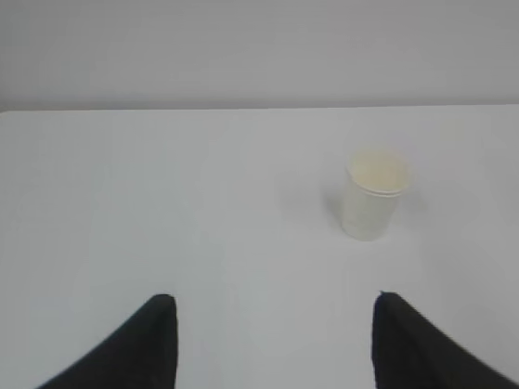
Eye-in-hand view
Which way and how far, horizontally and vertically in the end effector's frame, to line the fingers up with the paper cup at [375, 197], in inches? Right: 4.3 in, then down: 3.5 in.
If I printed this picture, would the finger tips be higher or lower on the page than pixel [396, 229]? Lower.
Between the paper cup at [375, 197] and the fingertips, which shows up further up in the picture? The paper cup at [375, 197].
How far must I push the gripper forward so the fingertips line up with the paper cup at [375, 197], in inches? ~13.9 in.
